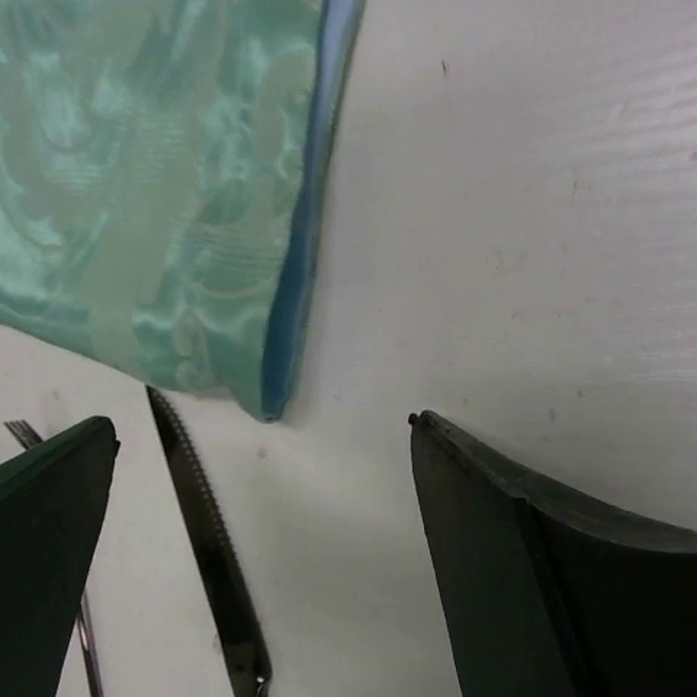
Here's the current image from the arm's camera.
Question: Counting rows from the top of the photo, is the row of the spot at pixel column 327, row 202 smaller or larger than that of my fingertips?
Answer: smaller

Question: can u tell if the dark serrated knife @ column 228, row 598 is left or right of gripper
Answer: left

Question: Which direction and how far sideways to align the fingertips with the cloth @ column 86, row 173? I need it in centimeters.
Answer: 8 left

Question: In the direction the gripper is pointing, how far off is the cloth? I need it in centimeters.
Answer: 14

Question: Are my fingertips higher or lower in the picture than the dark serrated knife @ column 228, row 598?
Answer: higher

